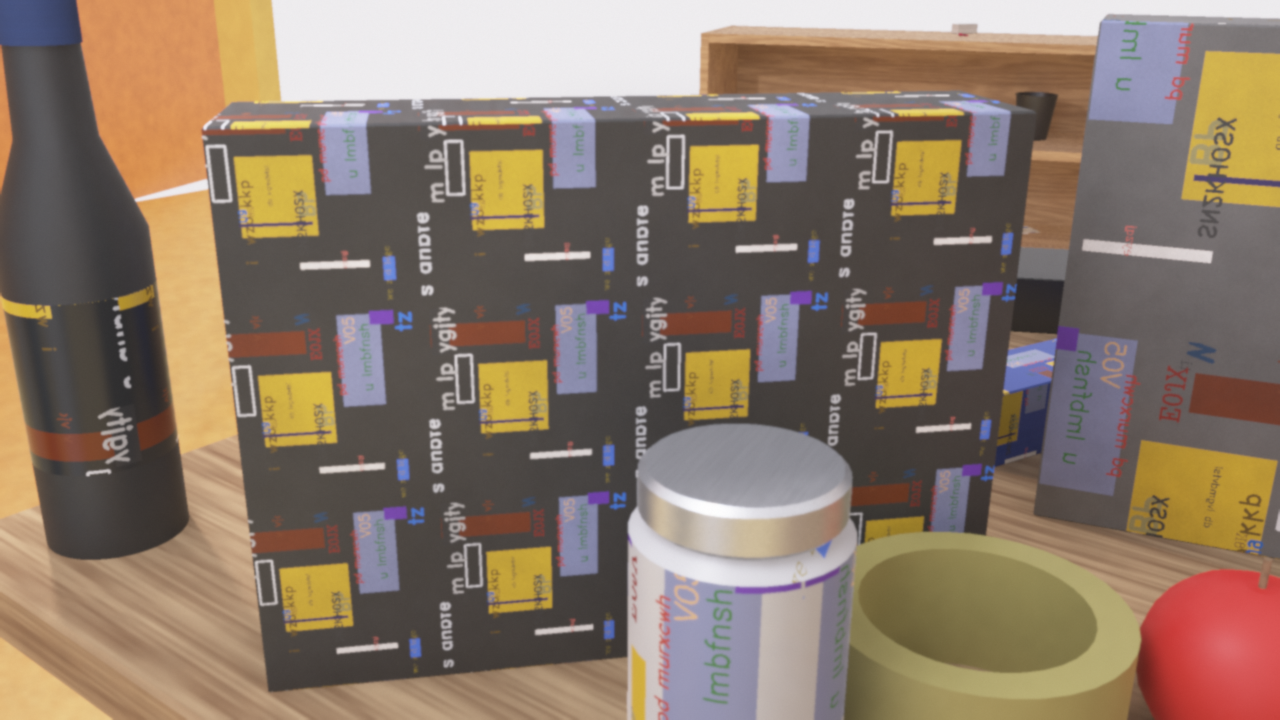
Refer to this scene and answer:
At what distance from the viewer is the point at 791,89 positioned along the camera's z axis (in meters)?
2.40

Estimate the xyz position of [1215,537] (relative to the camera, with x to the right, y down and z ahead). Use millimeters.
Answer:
(256, 79, 518)

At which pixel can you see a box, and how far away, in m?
[582, 331], 0.390 m

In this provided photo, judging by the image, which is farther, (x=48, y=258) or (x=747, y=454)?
(x=48, y=258)

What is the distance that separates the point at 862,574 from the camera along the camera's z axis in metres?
0.40

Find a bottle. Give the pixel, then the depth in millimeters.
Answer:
(82,306), 468 millimeters

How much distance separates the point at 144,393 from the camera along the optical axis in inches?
19.46

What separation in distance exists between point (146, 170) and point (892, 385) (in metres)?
5.42

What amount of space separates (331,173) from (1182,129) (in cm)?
33.8

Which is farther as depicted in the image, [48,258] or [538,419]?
[48,258]

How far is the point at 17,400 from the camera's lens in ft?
9.59

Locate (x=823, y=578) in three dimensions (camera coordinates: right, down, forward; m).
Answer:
(0.048, 0.057, 0.303)

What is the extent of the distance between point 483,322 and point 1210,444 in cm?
32.8

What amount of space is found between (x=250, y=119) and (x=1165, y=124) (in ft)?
1.16

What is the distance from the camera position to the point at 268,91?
2917mm

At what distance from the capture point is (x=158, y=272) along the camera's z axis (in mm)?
4054

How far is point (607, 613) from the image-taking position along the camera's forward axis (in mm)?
429

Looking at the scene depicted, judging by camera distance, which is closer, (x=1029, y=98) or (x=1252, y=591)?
(x=1252, y=591)

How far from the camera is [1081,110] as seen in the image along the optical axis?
2.24 meters
